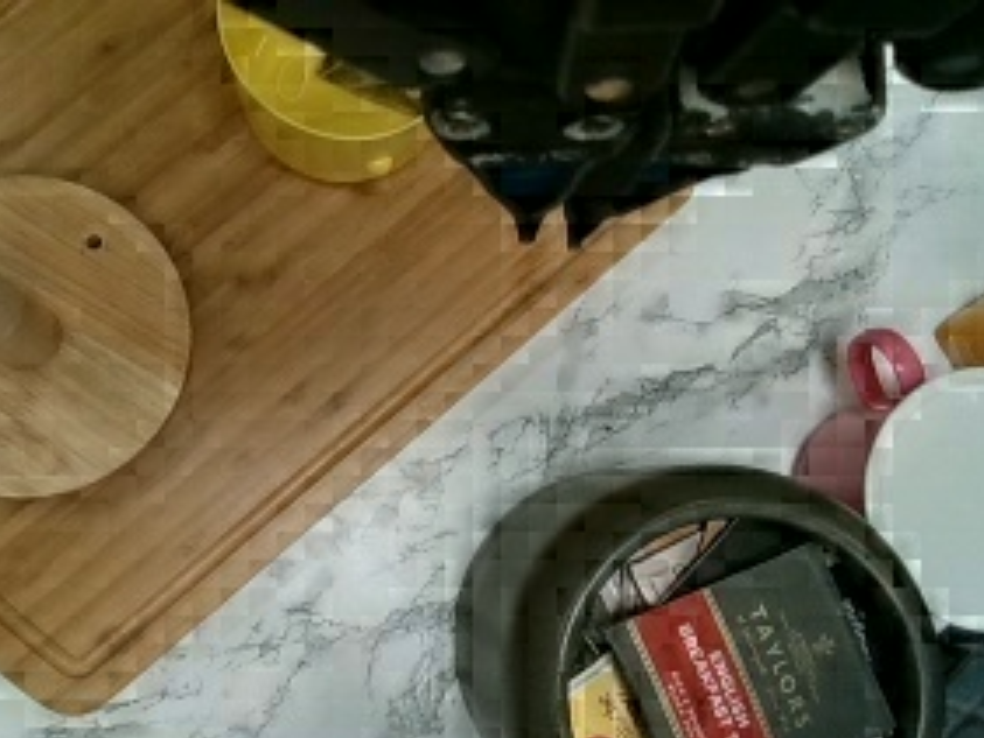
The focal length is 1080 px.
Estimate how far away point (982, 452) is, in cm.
47.4
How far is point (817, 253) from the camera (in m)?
0.549
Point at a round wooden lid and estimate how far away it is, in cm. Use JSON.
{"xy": [26, 330], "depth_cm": 42.5}
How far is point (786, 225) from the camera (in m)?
0.548
